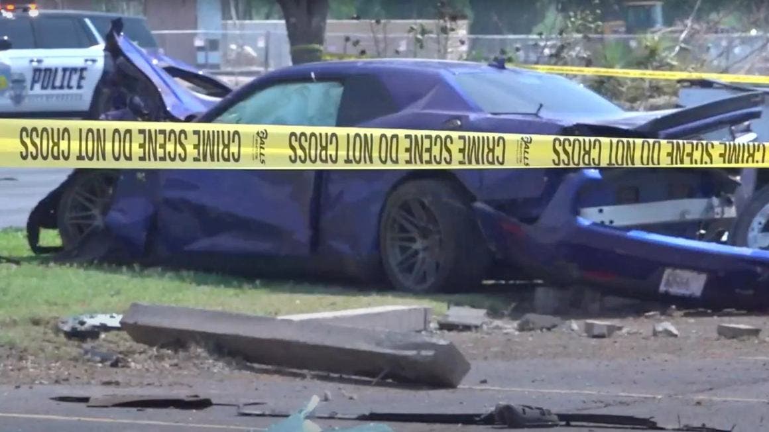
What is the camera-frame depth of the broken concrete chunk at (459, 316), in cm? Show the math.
Edge pixels: (437, 320), (489, 320)
Real size across the line of sight ~ 28.0 cm
Size in pixels = 489 - 437 = 52 px
Focal length ~ 3130 px
Depth = focal length * real size / size in pixels = 3130 * 28.0 / 52 = 1685.4 cm
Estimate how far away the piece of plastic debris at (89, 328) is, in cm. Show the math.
Edge pixels: (58, 328), (121, 319)
Real size across the line of sight ~ 31.9 cm
Size in pixels = sqrt((121 - 58)**2 + (328 - 319)**2) = 64 px
Depth = focal length * real size / size in pixels = 3130 * 31.9 / 64 = 1560.1 cm
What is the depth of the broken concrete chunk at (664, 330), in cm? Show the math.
Edge pixels: (652, 332), (679, 333)
Real size across the line of sight ~ 14.3 cm
Size in pixels = sqrt((679 - 652)**2 + (333 - 332)**2) = 27 px
Depth = focal length * real size / size in pixels = 3130 * 14.3 / 27 = 1657.7 cm
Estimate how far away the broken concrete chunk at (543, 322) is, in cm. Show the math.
Edge pixels: (517, 323), (564, 321)
Real size across the line of sight ~ 25.6 cm
Size in pixels = sqrt((564 - 517)**2 + (323 - 321)**2) = 47 px
Depth = focal length * real size / size in pixels = 3130 * 25.6 / 47 = 1704.9 cm
